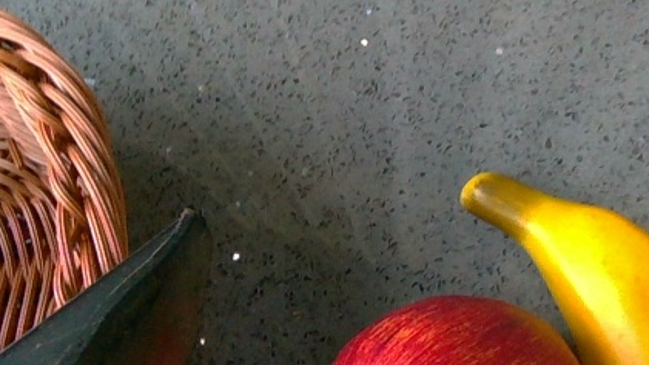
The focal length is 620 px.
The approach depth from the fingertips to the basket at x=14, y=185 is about 4.1 inches.
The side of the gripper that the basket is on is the left.
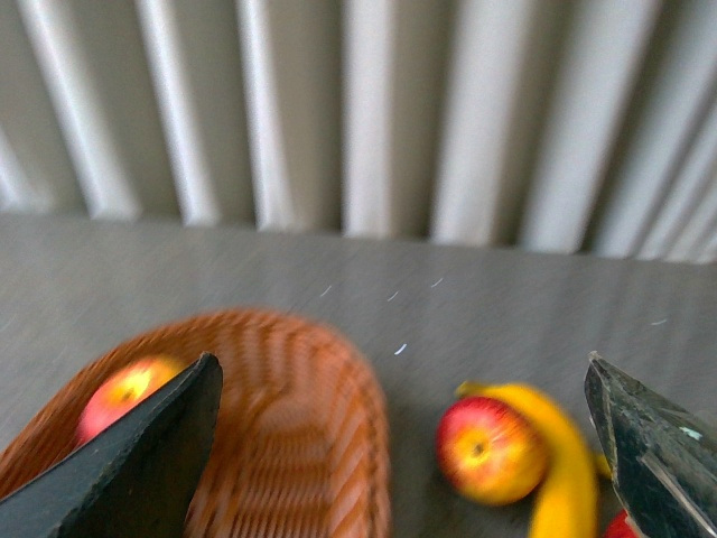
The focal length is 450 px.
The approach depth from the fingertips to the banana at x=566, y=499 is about 3.7 inches.
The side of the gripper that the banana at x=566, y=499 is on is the right.
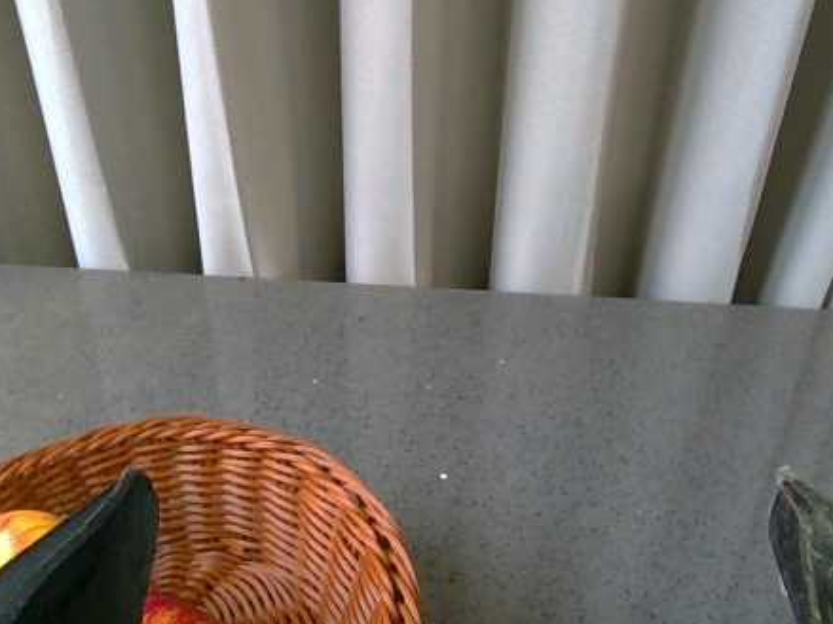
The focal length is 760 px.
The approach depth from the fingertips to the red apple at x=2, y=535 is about 6.1 inches.
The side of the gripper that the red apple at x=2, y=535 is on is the left.
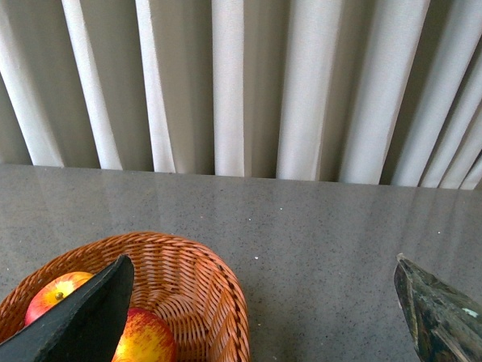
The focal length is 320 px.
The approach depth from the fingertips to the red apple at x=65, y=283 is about 6.2 inches.
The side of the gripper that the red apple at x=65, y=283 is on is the left.
